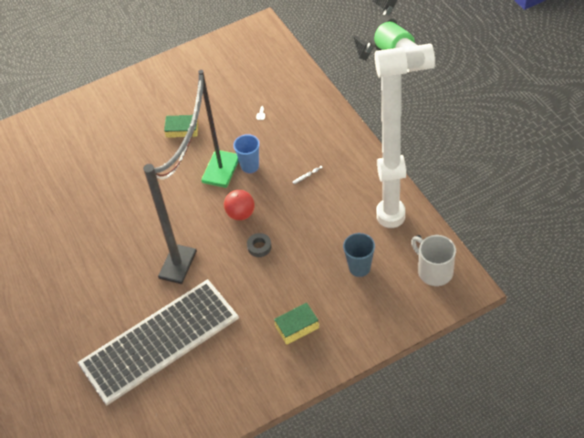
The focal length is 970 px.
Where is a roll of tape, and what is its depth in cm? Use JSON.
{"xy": [255, 240], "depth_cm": 237.8}
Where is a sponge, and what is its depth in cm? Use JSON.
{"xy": [297, 323], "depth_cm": 220.0}
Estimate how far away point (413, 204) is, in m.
2.421
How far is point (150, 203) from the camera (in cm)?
248.4
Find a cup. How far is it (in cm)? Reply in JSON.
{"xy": [359, 254], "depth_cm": 231.8}
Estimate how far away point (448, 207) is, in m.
3.558
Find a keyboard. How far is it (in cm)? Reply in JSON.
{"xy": [157, 341], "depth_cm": 222.2}
